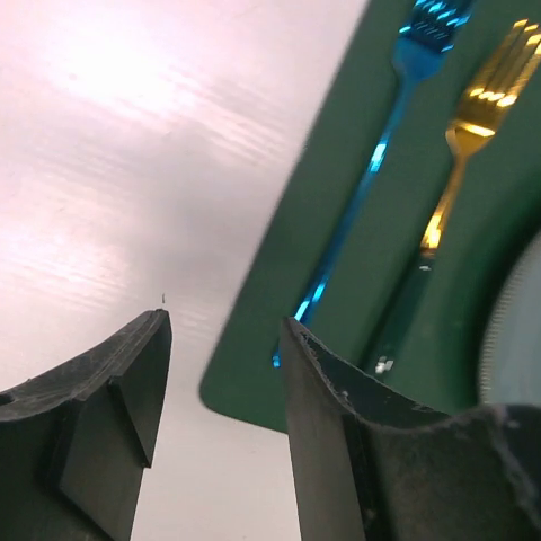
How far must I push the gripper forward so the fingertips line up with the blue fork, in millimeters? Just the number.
131

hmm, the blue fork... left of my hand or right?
right

